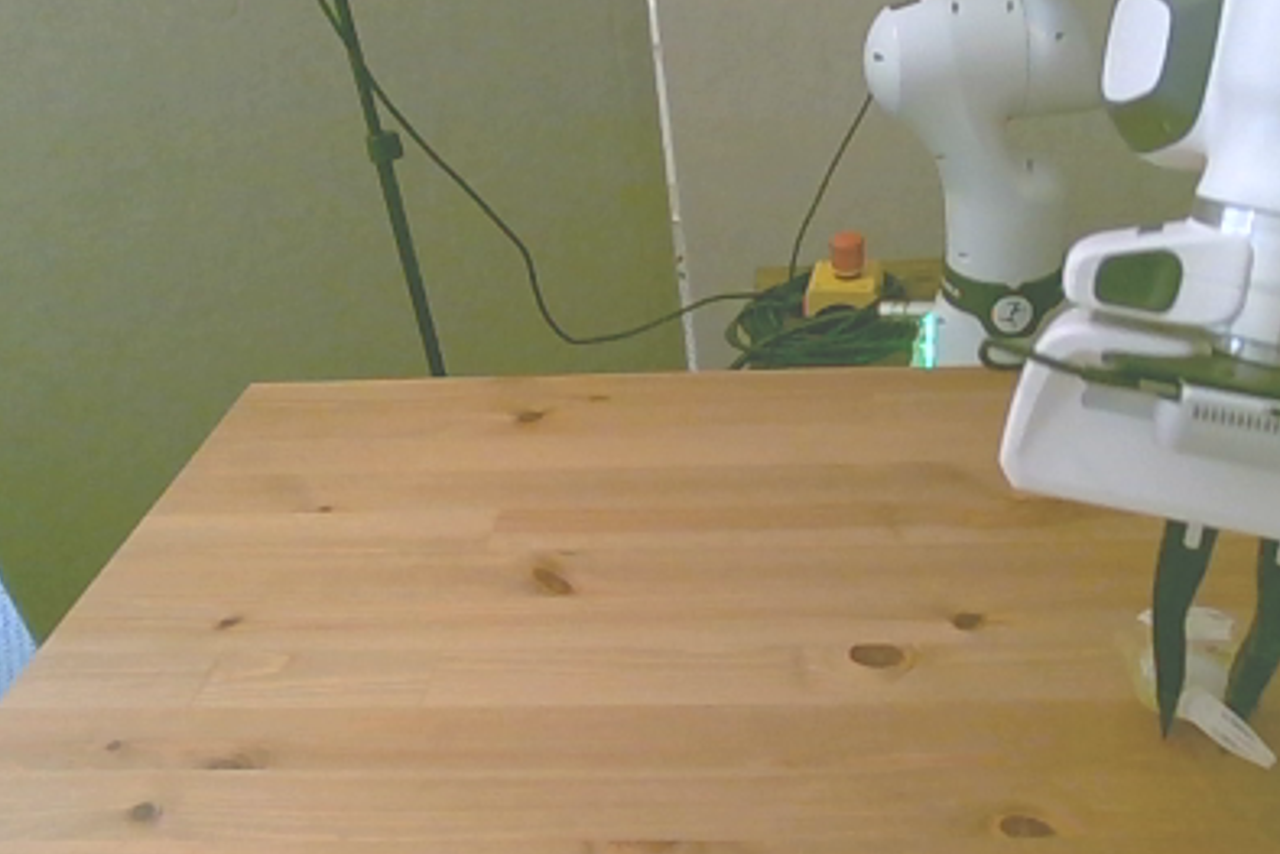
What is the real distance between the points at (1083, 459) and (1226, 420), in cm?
5.6
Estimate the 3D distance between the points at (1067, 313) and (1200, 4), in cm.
12.3
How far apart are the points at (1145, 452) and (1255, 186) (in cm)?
11.0
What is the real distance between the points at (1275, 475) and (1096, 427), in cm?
7.0
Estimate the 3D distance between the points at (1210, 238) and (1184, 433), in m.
0.079
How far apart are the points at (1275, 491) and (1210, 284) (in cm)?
8.9
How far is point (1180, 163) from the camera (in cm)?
54.0
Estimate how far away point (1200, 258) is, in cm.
45.9
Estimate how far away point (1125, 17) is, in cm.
52.3
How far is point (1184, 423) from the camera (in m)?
0.493
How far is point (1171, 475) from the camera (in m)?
0.499
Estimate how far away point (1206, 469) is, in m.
0.494
